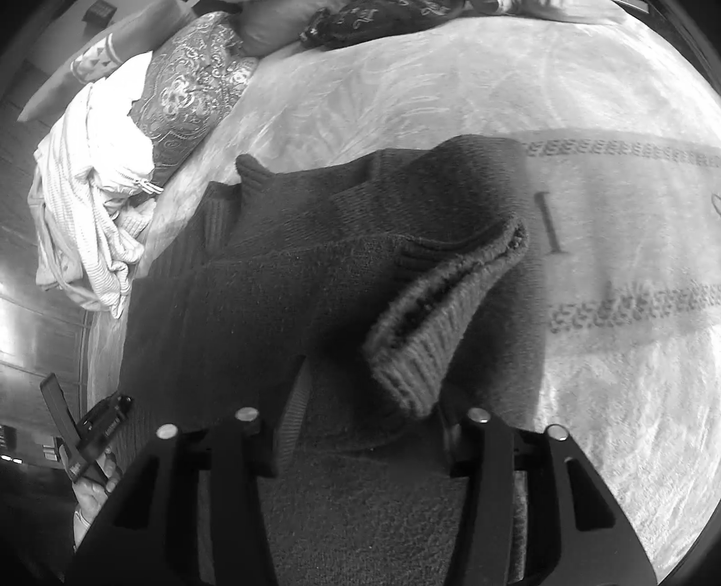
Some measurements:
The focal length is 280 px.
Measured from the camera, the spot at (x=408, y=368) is 88 mm away.
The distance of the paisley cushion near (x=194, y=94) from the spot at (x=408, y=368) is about 418 mm.
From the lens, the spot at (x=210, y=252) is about 231 mm away.
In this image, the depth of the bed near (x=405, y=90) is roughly 203 mm.
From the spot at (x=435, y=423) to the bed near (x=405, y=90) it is 262 mm.
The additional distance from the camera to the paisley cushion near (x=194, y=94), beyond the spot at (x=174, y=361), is 39 mm.
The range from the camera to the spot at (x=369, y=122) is 210 mm.
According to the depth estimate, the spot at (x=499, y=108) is 154 mm from the camera.
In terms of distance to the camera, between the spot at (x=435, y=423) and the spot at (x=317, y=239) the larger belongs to the spot at (x=317, y=239).
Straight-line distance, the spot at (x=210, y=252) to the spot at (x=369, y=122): 187 mm.
